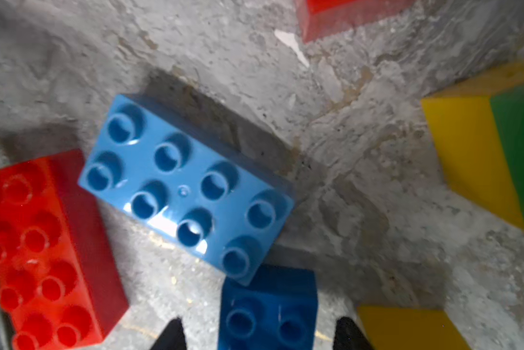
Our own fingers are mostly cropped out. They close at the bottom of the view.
The lego at x=185, y=188 lies ahead of the gripper tips, along the gripper axis, by 23 millimetres.
For the arm to point straight at the lego at x=185, y=188, its up/down shift in the gripper's own frame is 34 millimetres up.
The lateral correction needed for the lego at x=185, y=188 is to the left.
